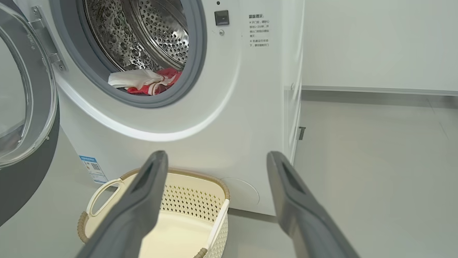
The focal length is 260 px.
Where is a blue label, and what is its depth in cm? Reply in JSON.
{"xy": [93, 166], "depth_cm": 73.2}
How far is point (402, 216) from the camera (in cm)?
58.7
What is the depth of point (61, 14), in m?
0.475
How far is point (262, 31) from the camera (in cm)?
36.6
